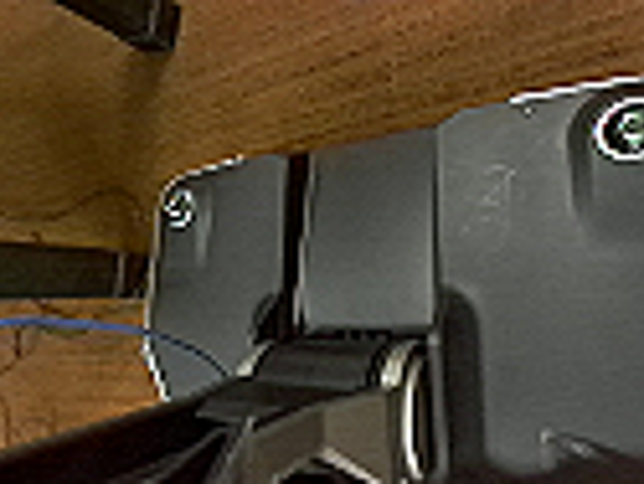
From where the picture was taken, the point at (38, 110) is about 117.0 centimetres away.
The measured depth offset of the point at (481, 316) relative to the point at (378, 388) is 6.0 centimetres.
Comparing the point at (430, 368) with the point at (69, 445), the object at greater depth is the point at (430, 368).
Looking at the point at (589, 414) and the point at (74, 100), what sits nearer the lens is the point at (589, 414).
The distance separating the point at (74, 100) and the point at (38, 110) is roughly 15.0 centimetres.
